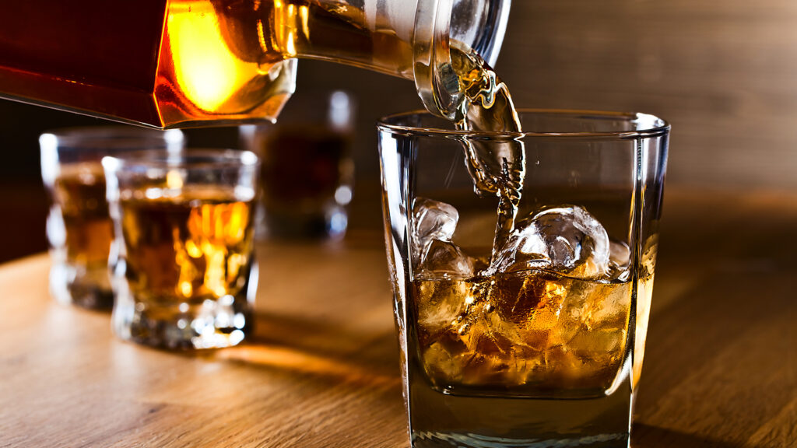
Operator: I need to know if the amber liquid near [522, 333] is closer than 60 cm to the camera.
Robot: Yep
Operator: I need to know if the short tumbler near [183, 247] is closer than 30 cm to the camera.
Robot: Nope
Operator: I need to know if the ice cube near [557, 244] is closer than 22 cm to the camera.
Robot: Nope
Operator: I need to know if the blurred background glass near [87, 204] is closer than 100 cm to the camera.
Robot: Yep
